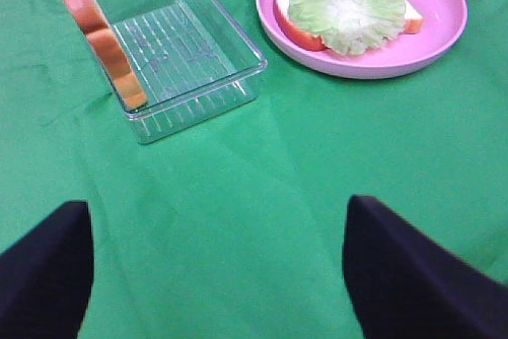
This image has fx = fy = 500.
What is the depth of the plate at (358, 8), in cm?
49.5
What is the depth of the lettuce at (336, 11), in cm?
49.1
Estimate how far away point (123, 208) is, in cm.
40.4
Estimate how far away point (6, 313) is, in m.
0.074
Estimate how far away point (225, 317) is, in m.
0.346
